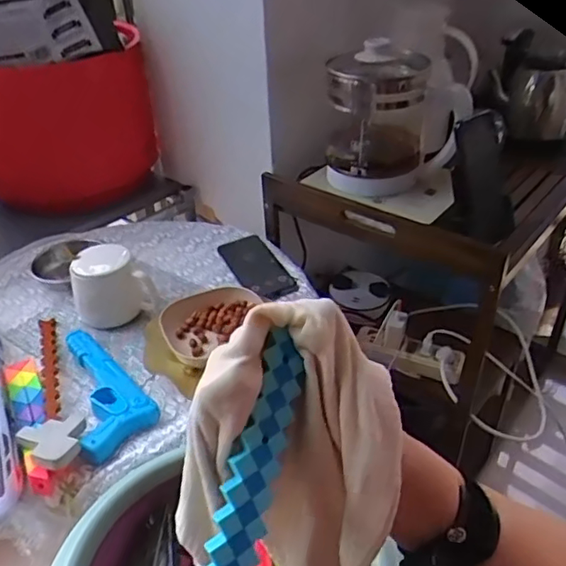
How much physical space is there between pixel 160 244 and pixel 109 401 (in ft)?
1.249

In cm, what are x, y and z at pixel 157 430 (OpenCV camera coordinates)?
(-14.3, 16.8, 62.4)

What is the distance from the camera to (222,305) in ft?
2.624

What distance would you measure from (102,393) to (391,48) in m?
0.607

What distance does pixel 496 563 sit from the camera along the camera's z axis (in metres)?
0.368

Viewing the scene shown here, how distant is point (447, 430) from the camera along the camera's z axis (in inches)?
37.76

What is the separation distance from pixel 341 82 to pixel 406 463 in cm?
54.1

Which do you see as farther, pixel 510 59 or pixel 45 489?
pixel 510 59

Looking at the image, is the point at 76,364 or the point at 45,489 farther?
the point at 76,364

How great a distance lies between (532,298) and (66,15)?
102.3 centimetres

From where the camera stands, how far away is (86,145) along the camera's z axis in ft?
3.580

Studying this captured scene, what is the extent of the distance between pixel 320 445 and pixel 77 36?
34.92 inches

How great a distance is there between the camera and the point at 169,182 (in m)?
1.214

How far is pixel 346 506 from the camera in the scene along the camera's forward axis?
1.097 ft

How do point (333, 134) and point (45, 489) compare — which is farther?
point (333, 134)

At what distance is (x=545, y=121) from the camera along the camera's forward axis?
40.95 inches

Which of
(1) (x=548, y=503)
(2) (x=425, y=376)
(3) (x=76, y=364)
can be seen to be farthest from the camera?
(1) (x=548, y=503)

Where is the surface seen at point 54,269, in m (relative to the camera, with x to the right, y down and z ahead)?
(-0.374, -0.023, 0.900)

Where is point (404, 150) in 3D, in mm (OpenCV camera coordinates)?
(201, -220, 906)

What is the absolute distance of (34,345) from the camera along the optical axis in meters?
0.773

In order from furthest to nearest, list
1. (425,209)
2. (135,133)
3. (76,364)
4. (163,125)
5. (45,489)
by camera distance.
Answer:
(163,125) > (135,133) > (425,209) > (76,364) > (45,489)

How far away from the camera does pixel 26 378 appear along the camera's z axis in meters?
0.685

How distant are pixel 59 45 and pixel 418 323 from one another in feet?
2.555
